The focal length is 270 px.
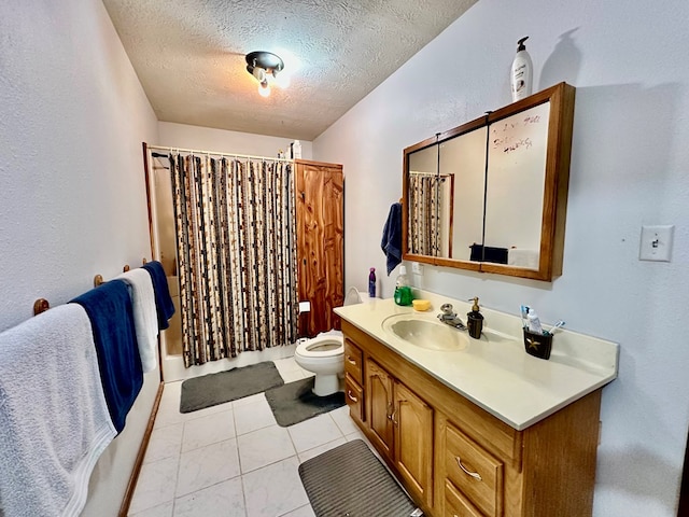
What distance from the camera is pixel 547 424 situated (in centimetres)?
82

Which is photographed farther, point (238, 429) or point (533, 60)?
point (238, 429)

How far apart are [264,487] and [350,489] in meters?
0.44

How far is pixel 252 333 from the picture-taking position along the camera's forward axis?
260 cm

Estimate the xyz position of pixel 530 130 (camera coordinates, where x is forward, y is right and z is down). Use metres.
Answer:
(1.14, 0.77, -0.53)

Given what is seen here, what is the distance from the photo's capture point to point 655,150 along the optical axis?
0.86 m

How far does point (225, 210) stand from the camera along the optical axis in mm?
2393

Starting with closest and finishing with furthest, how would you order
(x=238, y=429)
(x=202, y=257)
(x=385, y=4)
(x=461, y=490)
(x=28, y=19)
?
1. (x=28, y=19)
2. (x=461, y=490)
3. (x=385, y=4)
4. (x=238, y=429)
5. (x=202, y=257)

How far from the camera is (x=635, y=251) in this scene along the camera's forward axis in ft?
3.00

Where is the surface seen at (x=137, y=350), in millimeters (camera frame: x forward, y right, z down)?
(1138, -858, 381)

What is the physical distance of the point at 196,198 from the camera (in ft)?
7.48

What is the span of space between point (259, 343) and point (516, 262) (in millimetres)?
2273

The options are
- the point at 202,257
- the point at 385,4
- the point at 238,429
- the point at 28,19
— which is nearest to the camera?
the point at 28,19

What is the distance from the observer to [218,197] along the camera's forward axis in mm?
2357

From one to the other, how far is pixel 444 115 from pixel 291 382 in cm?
225

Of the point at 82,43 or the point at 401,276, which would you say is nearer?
the point at 82,43

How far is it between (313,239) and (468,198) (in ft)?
5.15

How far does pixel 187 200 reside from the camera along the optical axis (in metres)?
2.26

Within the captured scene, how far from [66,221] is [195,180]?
1.50m

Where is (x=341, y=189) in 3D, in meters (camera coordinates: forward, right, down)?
(2.69, -0.03, -0.68)

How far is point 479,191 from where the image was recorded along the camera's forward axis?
139 cm

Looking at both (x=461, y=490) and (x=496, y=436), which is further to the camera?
(x=461, y=490)

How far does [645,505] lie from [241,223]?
107 inches
